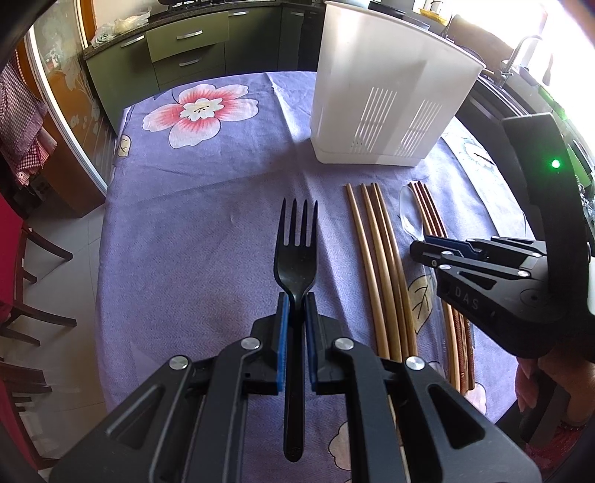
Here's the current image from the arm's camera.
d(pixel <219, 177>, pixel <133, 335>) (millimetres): 162
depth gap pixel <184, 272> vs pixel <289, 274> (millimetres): 34
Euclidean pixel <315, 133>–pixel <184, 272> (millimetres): 173
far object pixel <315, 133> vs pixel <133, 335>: pixel <315, 133>
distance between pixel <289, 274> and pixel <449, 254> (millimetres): 113
